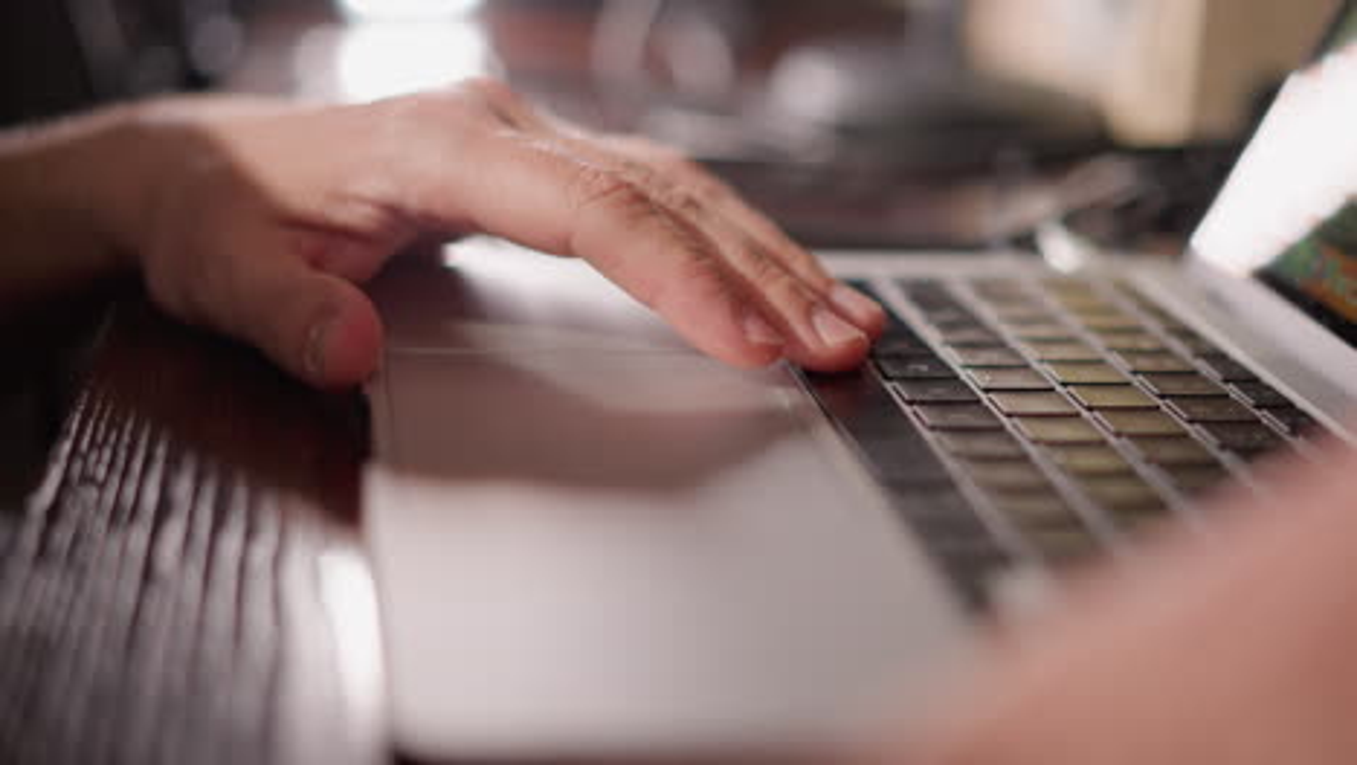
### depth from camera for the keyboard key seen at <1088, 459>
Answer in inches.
14.6 inches

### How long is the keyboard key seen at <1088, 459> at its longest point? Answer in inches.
0.7 inches

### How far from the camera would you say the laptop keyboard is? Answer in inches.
15.3 inches

